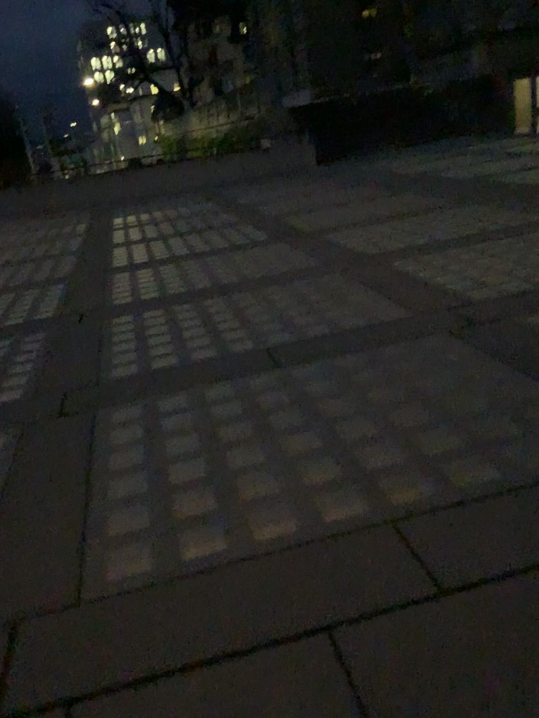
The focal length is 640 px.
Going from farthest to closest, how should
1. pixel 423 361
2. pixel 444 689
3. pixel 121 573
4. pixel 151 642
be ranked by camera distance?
pixel 423 361
pixel 121 573
pixel 151 642
pixel 444 689

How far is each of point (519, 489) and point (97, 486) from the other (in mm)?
1769

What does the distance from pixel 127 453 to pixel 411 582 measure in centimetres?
162

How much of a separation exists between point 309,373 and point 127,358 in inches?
55.9

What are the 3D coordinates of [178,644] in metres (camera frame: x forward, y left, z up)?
(1.90, 0.27, -0.84)

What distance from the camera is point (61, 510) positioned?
8.89 feet

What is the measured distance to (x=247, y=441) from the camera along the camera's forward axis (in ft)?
10.1

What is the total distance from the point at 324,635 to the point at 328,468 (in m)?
0.95

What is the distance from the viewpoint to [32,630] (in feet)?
6.68

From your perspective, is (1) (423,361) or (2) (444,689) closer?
(2) (444,689)

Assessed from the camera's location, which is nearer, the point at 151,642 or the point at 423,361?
the point at 151,642

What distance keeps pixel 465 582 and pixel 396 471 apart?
710 mm

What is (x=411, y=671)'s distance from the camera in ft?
5.58

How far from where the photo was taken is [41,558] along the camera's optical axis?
241 centimetres

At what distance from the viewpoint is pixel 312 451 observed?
2.91 meters

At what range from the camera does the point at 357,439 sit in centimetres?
296

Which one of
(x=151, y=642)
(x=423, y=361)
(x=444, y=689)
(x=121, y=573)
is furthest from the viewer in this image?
(x=423, y=361)

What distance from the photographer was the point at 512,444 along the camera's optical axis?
2695 mm

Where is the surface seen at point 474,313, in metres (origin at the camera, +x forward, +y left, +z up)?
(4.38, -1.41, 0.31)

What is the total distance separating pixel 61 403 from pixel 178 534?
1.76m

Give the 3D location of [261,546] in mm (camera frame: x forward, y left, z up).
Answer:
(2291, 26, -670)

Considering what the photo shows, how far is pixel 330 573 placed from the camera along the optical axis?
6.91 feet
